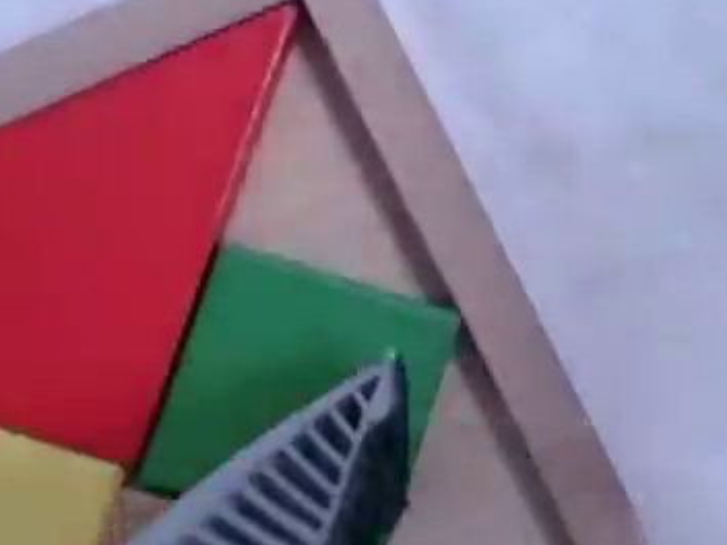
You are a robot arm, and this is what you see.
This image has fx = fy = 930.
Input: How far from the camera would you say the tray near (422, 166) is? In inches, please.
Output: 5.1 in
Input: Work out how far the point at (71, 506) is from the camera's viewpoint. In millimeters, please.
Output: 126 mm
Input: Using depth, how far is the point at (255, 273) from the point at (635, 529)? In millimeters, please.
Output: 64 mm
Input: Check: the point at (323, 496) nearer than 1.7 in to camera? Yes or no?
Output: no
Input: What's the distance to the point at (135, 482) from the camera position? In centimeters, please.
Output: 12.7 cm
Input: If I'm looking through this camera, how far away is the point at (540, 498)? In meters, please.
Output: 0.133 m
